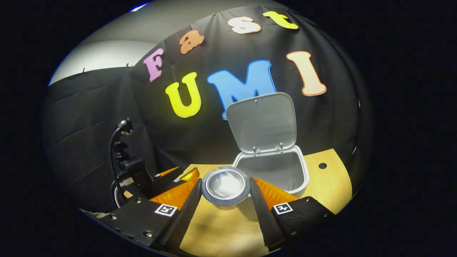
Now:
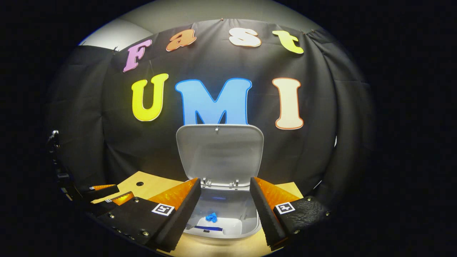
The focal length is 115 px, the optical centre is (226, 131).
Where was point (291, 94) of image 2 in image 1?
[306, 64]
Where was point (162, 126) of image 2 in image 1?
[205, 116]
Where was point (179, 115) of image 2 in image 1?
[218, 103]
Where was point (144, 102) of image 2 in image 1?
[182, 101]
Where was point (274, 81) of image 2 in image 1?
[288, 56]
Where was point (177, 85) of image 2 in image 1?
[209, 78]
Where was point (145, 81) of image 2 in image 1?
[176, 83]
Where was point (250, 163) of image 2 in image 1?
[289, 124]
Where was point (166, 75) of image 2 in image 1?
[194, 74]
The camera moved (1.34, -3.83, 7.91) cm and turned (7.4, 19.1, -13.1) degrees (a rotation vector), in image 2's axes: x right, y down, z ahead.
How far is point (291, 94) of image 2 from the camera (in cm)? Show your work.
In image 1: (306, 64)
Lens distortion: too large to triangulate
Estimated depth ≈ 48.7 cm
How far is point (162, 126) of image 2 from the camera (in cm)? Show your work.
In image 1: (205, 116)
Lens distortion: too large to triangulate
Estimated depth ≈ 51.9 cm
